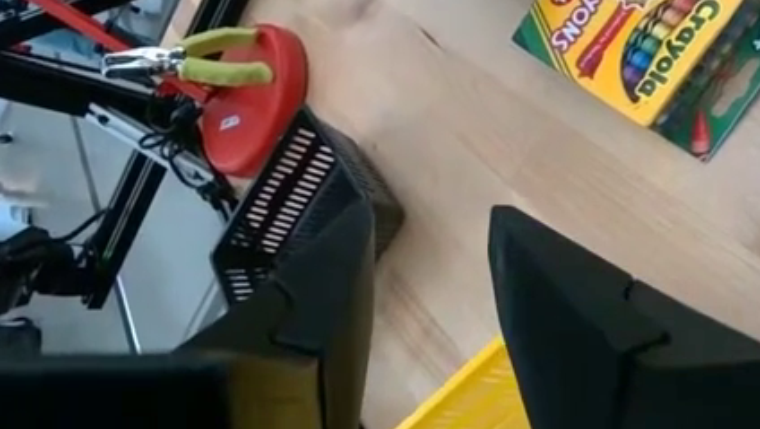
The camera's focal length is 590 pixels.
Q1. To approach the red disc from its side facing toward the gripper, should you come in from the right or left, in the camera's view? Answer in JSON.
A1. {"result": "right"}

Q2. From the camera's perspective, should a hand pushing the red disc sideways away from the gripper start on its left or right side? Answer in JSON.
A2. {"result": "right"}

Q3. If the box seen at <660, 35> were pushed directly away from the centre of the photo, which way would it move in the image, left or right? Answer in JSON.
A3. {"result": "right"}

